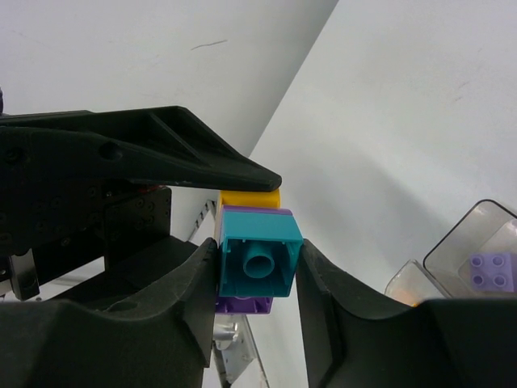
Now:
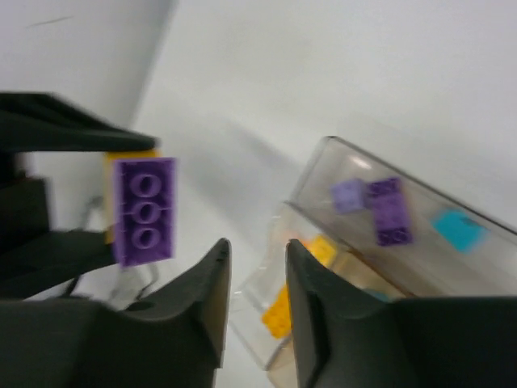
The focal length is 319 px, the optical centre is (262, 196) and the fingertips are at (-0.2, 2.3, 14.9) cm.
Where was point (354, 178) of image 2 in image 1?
[507, 252]
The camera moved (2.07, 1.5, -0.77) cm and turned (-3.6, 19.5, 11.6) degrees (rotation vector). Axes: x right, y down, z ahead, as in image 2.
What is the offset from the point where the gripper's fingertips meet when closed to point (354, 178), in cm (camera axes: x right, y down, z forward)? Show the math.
Match in image 1: (507, 252)
Lens distortion: too large to triangulate
Depth by eye ≈ 32.0 cm
Right of the camera = (x − centre x) × depth ÷ focal length = (354 − 262) × 32.0 ÷ 319 = 9.2 cm
Down from the camera = (y − centre y) × depth ÷ focal length = (178 − 196) × 32.0 ÷ 319 = -1.8 cm
From the fingertips = (right, down, depth) − fingertips = (9.2, -1.8, 32.0) − (-0.2, 2.3, 14.9) = (9.4, -4.1, 17.1) cm
Between the fingers? no
